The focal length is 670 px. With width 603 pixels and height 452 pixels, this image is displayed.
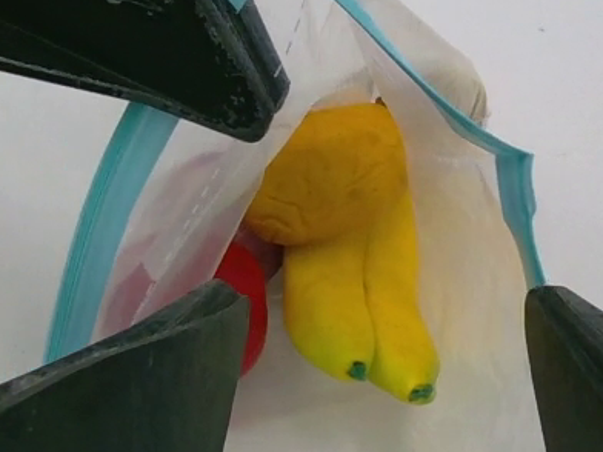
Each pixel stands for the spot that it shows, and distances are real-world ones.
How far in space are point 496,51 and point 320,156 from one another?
0.22m

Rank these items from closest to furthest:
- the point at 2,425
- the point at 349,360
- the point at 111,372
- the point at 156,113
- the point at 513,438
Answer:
the point at 2,425, the point at 111,372, the point at 156,113, the point at 349,360, the point at 513,438

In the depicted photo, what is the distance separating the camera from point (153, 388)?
0.10 m

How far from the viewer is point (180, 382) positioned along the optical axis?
0.11m

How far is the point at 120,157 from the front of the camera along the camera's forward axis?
16.9 cm

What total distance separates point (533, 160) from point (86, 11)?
0.32 meters

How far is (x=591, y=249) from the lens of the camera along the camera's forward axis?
38.1 cm

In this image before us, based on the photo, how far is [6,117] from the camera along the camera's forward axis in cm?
43.7

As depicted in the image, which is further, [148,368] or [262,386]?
[262,386]

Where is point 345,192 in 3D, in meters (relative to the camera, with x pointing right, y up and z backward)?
(0.021, 0.015, -0.297)

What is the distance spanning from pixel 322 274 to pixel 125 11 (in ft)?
0.55

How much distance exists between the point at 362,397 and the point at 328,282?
0.300 ft

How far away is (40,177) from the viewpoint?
417mm

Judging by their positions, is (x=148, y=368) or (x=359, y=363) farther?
(x=359, y=363)

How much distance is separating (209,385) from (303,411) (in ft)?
0.76

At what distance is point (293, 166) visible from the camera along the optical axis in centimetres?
28.9

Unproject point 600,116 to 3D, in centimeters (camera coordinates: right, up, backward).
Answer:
(20.1, 7.4, -42.1)

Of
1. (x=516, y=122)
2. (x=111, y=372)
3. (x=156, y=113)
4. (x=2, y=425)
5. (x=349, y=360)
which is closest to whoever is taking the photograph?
(x=2, y=425)

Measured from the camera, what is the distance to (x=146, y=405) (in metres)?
0.10

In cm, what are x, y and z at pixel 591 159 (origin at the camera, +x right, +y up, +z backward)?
(18.8, 4.3, -40.8)

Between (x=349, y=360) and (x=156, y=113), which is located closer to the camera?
(x=156, y=113)

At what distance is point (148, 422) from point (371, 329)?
0.603 ft

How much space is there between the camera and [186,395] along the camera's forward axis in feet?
0.38
